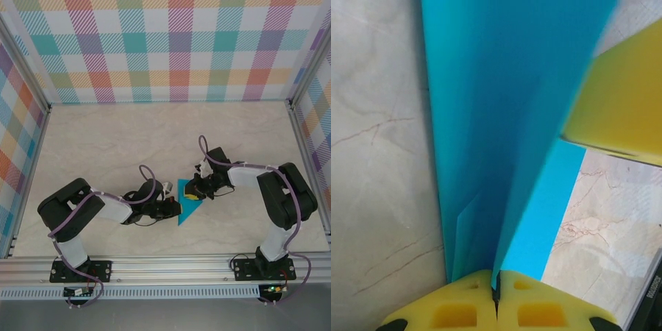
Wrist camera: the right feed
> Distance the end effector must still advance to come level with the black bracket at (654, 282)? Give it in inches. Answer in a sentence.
Measured along the approach axis, the fingertips are short of the black bracket at (654, 282) by 7.3 inches.
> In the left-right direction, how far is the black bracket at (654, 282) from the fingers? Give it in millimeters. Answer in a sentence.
Measured sideways from the fingers, the position of the black bracket at (654, 282) is 193 millimeters right.
